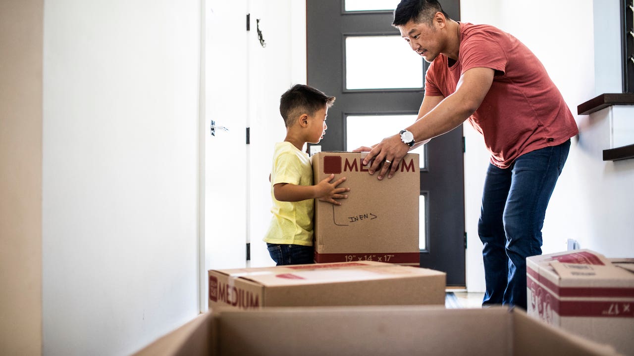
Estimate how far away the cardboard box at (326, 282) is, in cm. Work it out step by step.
Opposite edges: (208, 286), (445, 282)
Actual size ≈ 36.3 cm
Size in the image = sqrt((445 - 208)^2 + (286 - 282)^2) = 237 px
Focal length ≈ 460 px
Distance from the camera = focal length * actual size / size in the image = 460 * 36.3 / 237 = 70.5 cm
